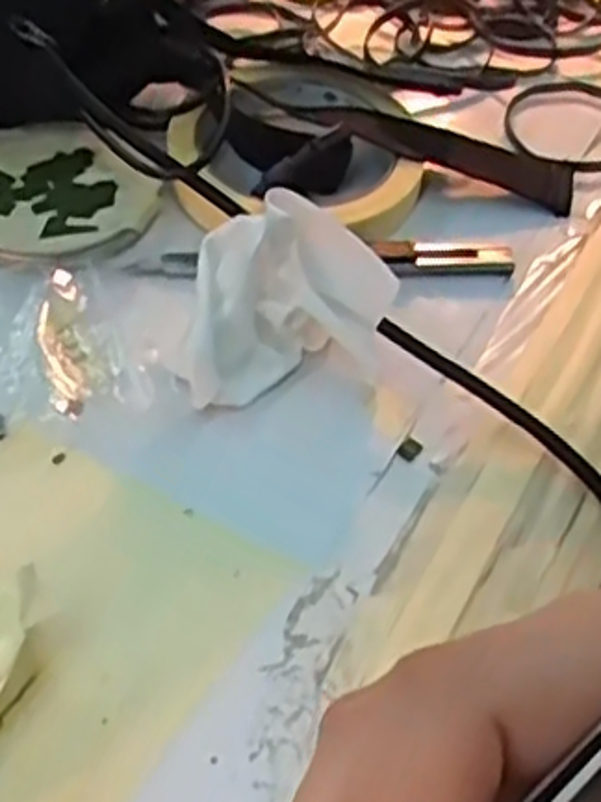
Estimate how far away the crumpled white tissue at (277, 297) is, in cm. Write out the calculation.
Edges: (270, 189), (270, 387)
Physical size ≈ 6.4 cm
Apparent size = 387 − 189 = 198 px
Focal length ≈ 1070 px
Depth = focal length × physical size ÷ apparent size = 1070 × 6.4 ÷ 198 = 34.6 cm
